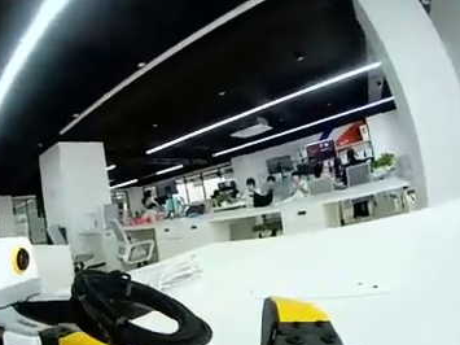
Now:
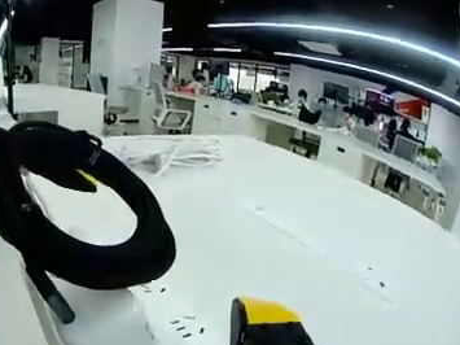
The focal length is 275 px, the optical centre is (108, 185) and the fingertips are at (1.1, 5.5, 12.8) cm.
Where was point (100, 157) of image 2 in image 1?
[132, 288]
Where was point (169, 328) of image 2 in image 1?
out of view
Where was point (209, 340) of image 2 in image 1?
out of view
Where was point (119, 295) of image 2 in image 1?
out of view
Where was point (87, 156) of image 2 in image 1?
[124, 289]
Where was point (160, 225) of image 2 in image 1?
[194, 317]
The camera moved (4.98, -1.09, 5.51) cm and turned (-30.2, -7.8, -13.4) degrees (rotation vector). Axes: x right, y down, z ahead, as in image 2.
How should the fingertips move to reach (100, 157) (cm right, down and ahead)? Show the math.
In image 1: (132, 288)
Lens distortion: small
Corrected for the turn = (132, 288) rotated by (30.2, 7.8, 13.4) degrees = (162, 147)
Shift in x = 162 - 100 = 62 px
Pixels from centre = 162 - 108 = 54 px
Depth = (focal length * move right - pixels from centre * move ahead) / shift = (275 * 4.98 - 54 * 5.51) / 62 = (1369.5 - 297.54) / 62 = 1071.96 / 62 = 17.3 cm
Right of the camera = (x - centre x) * depth / focal length = (100 - 108) * 17.3 / 275 = -0.5 cm
Down from the camera = (y - centre y) * depth / focal length = (157 - 185) * 17.3 / 275 = -1.8 cm
Offset = (right, down, depth) - fingertips = (-0.5, -1.8, 17.3) - (1.1, 5.5, 12.8) = (-1.6, -7.3, 4.5) cm
Would closing now pinch that exact spot? no
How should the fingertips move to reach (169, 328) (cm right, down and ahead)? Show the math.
In image 1: out of view, so can't triangulate
Depth ≈ 14.7 cm
Right of the camera ≈ 3.7 cm
Down from the camera ≈ 8.7 cm
Offset = (right, down, depth) - fingertips = (3.7, 8.7, 14.7) - (1.1, 5.5, 12.8) = (2.6, 3.2, 1.9) cm
Would closing now pinch that exact spot? no
